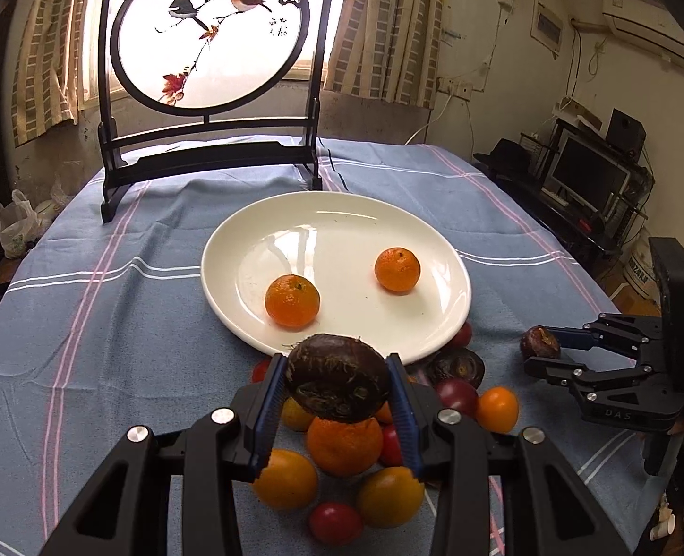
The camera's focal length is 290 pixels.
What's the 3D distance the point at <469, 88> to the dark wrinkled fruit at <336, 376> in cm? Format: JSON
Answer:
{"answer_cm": 146.1}
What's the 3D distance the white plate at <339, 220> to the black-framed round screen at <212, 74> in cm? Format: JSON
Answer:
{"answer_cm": 30.0}
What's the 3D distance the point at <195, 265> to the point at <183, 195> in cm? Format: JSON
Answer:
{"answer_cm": 16.5}
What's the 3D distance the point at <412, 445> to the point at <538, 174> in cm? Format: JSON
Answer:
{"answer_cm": 171.9}
